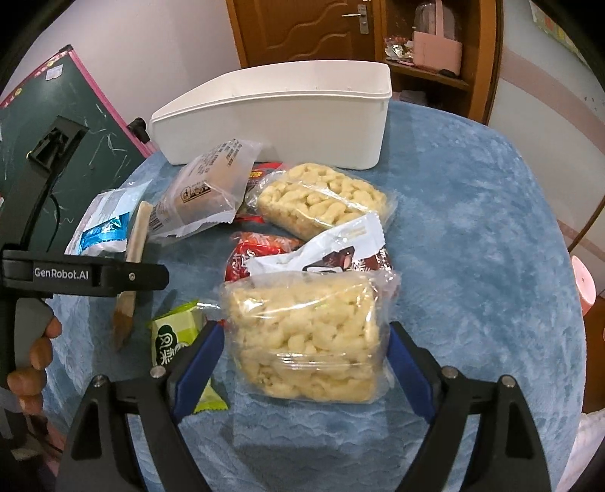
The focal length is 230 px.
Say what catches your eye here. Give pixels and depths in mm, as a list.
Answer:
- barcode [155,220]: 163 mm
- green wrapped snack [177,340]: 122 mm
- white-and-brown wrapper [329,246]: 124 mm
- blue table cover [472,226]: 160 mm
- white plastic bin [287,113]: 176 mm
- red packet [257,249]: 136 mm

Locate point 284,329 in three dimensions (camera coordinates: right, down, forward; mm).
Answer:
(-8, 29, 92)

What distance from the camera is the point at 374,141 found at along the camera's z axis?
0.183 metres

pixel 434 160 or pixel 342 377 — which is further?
pixel 434 160

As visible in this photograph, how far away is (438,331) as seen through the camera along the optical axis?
0.120 metres

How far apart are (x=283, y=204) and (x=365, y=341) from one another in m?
0.107

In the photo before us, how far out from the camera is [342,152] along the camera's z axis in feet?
0.654

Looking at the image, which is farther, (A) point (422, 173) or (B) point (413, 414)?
(A) point (422, 173)

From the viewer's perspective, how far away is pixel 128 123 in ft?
2.077

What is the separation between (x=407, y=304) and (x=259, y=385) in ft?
0.325

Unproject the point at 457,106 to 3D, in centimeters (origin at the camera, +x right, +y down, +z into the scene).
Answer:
(54.5, -53.7, 54.1)

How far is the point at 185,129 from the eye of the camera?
0.703ft

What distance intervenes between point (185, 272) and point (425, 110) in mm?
449

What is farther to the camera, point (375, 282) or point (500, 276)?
point (500, 276)

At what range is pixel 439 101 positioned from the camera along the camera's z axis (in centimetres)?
74.0

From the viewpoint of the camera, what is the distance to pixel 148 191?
257 millimetres

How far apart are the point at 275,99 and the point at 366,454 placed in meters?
0.261

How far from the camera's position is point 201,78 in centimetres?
86.2
